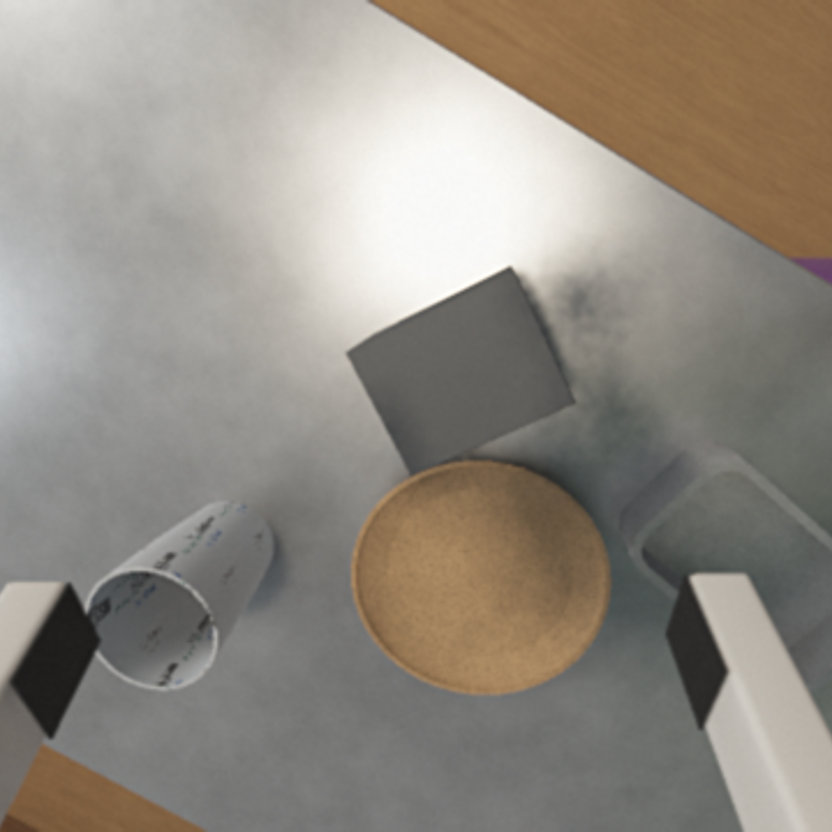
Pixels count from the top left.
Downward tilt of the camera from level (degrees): 73
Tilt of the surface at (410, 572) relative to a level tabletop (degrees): 0
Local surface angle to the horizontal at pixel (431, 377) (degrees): 0
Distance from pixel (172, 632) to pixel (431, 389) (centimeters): 25.3
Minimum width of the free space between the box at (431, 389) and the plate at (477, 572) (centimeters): 2.1
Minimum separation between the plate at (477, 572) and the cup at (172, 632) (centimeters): 6.2
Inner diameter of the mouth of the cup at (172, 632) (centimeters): 7.8
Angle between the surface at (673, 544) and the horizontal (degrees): 0
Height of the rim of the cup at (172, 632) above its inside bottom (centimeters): 10.7
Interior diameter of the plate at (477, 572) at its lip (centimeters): 18.0
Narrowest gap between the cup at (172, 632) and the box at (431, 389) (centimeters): 13.8
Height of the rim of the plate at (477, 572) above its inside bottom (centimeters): 1.2
